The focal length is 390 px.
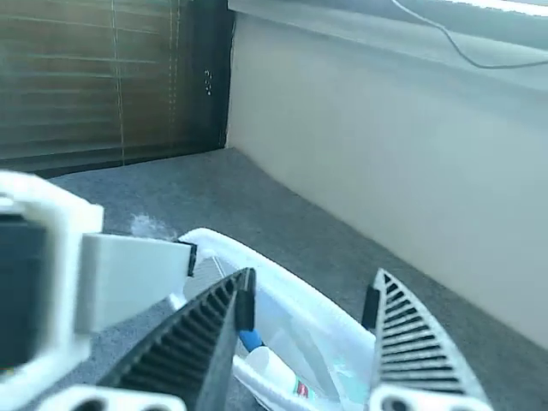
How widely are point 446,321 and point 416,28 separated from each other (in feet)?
0.983

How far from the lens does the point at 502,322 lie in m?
0.416

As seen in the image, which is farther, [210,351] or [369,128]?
[369,128]

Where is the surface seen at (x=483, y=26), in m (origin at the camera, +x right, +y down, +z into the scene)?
(0.174, -0.157, 0.338)

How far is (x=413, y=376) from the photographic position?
8.4cm

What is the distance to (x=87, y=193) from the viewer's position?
528 millimetres

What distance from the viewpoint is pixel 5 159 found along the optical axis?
0.556 meters

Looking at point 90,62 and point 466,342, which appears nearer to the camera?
point 466,342

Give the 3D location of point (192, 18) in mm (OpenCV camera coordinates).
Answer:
(-145, -295, 611)

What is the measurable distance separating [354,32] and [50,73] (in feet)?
1.350

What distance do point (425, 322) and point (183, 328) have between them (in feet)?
0.199

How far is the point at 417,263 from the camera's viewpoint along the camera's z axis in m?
0.477

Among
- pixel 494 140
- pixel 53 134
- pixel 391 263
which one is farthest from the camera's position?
pixel 53 134

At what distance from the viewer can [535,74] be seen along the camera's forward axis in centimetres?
32.2

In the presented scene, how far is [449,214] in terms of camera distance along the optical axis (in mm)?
434

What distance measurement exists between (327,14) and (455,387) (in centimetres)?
46.5

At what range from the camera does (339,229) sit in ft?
1.736

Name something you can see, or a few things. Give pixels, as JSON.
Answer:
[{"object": "pouch", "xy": [287, 300]}, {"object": "blue pen", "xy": [250, 342]}, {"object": "white tube", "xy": [272, 372]}]
